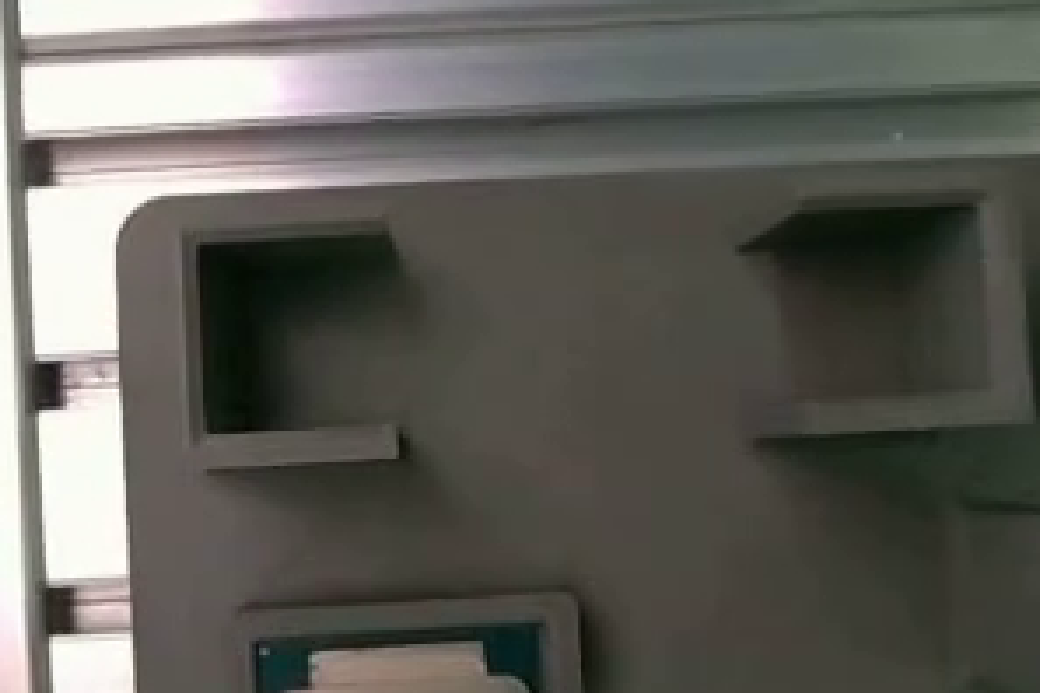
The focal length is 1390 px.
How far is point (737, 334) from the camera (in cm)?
24.2
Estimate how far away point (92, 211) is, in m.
0.248
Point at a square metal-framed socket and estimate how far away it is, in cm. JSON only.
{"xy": [898, 278], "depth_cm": 23.7}
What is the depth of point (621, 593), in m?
0.241
